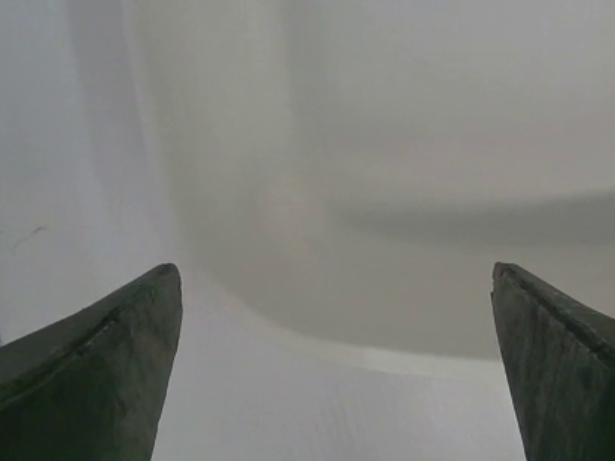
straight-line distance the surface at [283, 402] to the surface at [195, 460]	0.069 m
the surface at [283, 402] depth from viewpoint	0.320 m
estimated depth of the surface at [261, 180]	0.289 m
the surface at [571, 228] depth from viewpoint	0.258 m
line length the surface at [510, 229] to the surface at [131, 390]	0.200 m
